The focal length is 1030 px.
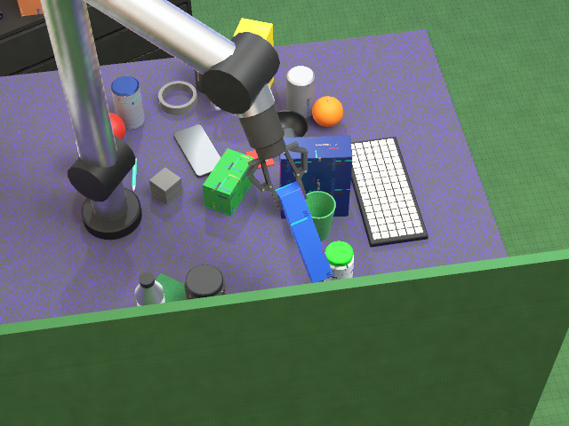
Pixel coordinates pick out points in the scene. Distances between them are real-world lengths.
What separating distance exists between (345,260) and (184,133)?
576mm

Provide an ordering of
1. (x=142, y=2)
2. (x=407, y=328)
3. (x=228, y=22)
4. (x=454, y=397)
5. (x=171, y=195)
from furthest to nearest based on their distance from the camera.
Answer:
(x=228, y=22)
(x=171, y=195)
(x=454, y=397)
(x=407, y=328)
(x=142, y=2)

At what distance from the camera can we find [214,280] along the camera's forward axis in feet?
6.711

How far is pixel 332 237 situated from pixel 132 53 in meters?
1.268

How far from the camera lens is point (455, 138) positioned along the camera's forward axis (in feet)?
8.051

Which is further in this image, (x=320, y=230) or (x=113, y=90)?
(x=113, y=90)

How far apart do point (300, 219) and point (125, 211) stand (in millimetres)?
510

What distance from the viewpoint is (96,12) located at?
3.051 meters

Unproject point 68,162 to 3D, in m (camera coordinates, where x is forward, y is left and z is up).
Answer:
(2.409, 0.507, 0.118)

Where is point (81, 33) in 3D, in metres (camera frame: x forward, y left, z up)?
(1.844, 0.364, 0.323)

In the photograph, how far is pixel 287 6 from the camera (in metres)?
4.070

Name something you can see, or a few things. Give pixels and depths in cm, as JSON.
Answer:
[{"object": "box", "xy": [228, 183], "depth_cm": 226.8}]

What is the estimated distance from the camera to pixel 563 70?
384.4 cm

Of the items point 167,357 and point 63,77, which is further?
point 63,77

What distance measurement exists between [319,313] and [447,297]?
228mm

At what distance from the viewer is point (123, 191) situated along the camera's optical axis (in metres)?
2.222

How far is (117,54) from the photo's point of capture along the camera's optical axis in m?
3.214

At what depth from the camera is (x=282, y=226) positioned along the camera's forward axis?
229.1cm
